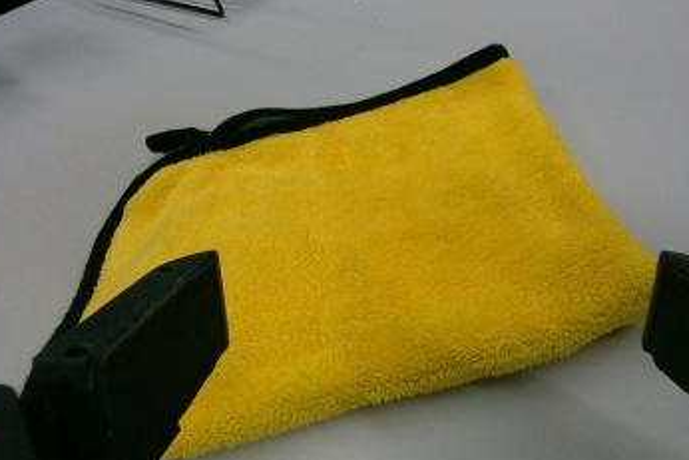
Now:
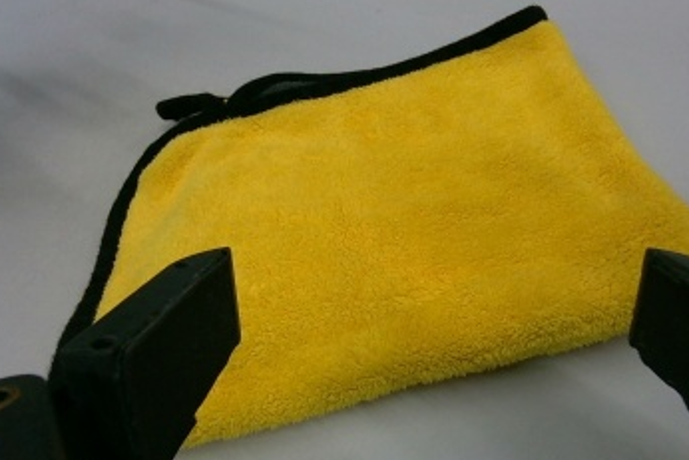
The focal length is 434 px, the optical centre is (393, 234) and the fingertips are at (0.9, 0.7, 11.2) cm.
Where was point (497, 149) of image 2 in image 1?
[456, 178]
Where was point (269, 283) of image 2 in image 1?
[235, 307]
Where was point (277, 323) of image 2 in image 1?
[239, 345]
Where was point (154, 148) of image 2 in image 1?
[140, 179]
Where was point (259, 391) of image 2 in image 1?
[218, 410]
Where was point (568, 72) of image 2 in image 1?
[526, 106]
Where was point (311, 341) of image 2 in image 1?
[268, 362]
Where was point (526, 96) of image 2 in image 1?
[487, 128]
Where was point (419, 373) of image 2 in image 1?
[366, 393]
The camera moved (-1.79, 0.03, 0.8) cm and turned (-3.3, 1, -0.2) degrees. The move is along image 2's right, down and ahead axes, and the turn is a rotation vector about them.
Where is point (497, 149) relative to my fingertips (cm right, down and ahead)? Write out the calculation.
In image 1: (456, 178)
Lens distortion: small
Corrected for the turn = (456, 178) rotated by (3.3, -1, 0.2) degrees = (449, 153)
Parallax in x = 449 - 497 = -48 px
Pixels from centre = 449 - 393 = 56 px
Depth = (focal length * move right - pixels from centre * move ahead) / parallax = (434 * (-1.79) - 56 * 0.8) / (-48) = (-776.86 - 44.8) / (-48) = -821.66 / (-48) = 17.1 cm
Right of the camera = (x - centre x) * depth / focal length = (497 - 393) * 17.1 / 434 = 4.1 cm
Down from the camera = (y - centre y) * depth / focal length = (149 - 234) * 17.1 / 434 = -3.3 cm
Offset = (right, down, depth) - fingertips = (4.1, -3.3, 17.1) - (0.9, 0.7, 11.2) = (3.2, -4.0, 5.9) cm
If I closed now, would that point be between the fingertips? no
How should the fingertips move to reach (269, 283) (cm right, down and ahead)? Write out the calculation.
In image 1: (235, 307)
Lens distortion: small
Corrected for the turn = (235, 307) rotated by (3.3, -1, 0.2) degrees = (227, 281)
Parallax in x = 227 - 269 = -42 px
Pixels from centre = 227 - 393 = -166 px
Depth = (focal length * move right - pixels from centre * move ahead) / parallax = (434 * (-1.79) - (-166) * 0.8) / (-42) = (-776.86 - (-132.8)) / (-42) = -644.06 / (-42) = 15.3 cm
Right of the camera = (x - centre x) * depth / focal length = (269 - 393) * 15.3 / 434 = -4.4 cm
Down from the camera = (y - centre y) * depth / focal length = (283 - 234) * 15.3 / 434 = 1.7 cm
Offset = (right, down, depth) - fingertips = (-4.4, 1.7, 15.3) - (0.9, 0.7, 11.2) = (-5.3, 1.0, 4.1) cm
If I closed now, would that point be between the fingertips? no
